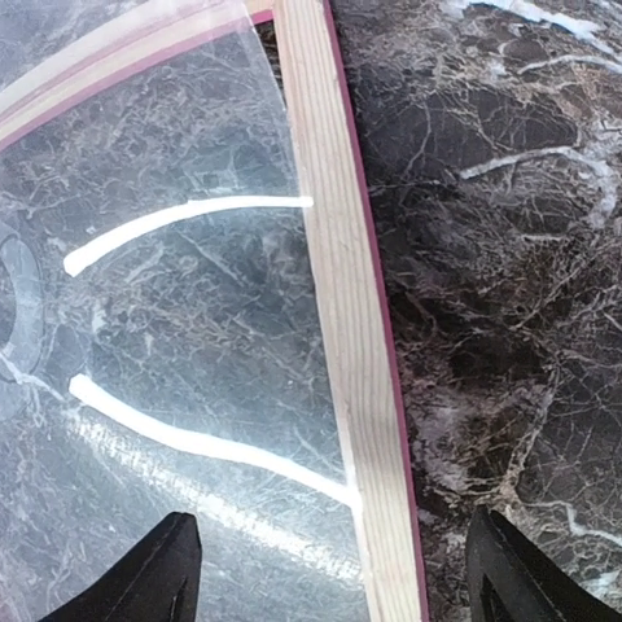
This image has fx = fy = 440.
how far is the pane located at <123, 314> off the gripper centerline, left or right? Left: 8.9 centimeters.
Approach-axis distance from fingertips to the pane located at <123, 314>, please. 9.4 centimeters.
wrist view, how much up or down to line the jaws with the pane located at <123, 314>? Up: 1.1 centimeters.
